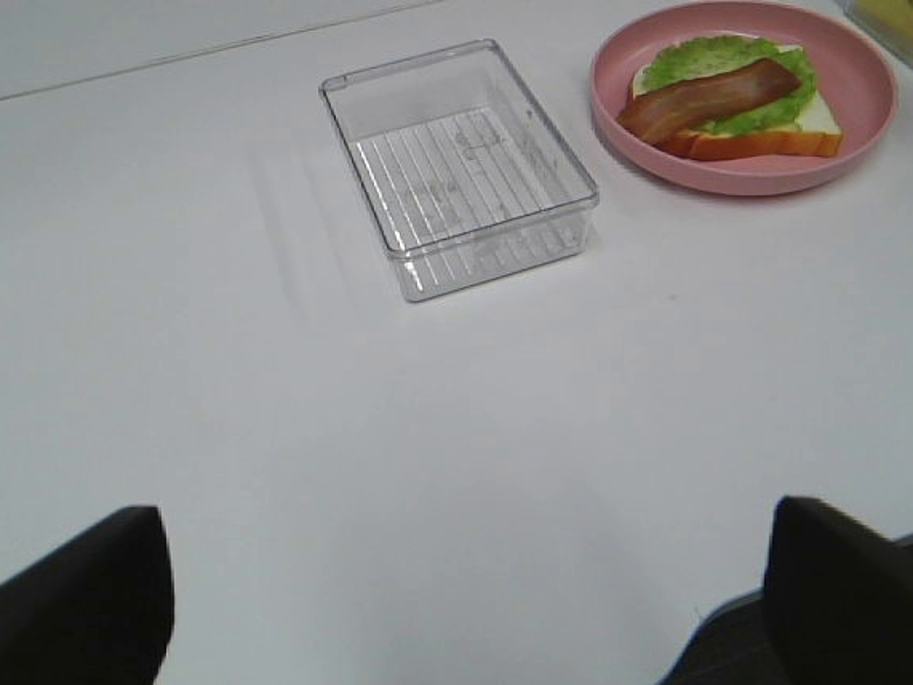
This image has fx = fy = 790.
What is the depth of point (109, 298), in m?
0.502
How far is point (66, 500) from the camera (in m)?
0.414
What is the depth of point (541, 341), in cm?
46.4
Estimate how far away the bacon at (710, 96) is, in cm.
55.9
